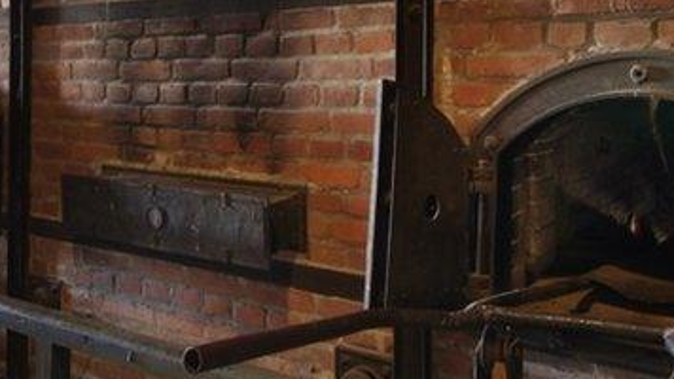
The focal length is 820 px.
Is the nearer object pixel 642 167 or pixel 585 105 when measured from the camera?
pixel 585 105

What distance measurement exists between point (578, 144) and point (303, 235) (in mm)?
856

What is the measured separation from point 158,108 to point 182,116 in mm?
124

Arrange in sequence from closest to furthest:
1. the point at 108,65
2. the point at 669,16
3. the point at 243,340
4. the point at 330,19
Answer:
the point at 243,340 < the point at 669,16 < the point at 330,19 < the point at 108,65

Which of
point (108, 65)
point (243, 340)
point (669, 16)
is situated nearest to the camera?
point (243, 340)

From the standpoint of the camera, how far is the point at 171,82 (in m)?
2.83

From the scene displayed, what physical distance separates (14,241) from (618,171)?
2326mm

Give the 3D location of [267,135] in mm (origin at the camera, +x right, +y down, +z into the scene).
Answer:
(-225, -173, 2615)

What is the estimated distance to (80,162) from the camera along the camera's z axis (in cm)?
313

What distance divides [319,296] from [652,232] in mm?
1020

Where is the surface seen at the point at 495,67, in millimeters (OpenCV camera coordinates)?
(408, -323, 2203)

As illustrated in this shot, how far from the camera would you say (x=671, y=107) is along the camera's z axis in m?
2.43

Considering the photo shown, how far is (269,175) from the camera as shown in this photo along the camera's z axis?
8.62 feet

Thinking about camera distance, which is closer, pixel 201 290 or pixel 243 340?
pixel 243 340

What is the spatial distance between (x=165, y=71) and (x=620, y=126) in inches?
58.3

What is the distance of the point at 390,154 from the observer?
1733 mm

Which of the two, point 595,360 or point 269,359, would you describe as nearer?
point 595,360

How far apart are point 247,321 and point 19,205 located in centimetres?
122

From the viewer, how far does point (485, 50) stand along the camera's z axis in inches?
87.2

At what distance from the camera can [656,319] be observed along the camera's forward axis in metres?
2.13

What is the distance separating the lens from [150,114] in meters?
2.91

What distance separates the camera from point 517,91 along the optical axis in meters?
2.14

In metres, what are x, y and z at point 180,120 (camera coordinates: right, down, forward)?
(-0.55, -0.24, 2.83)
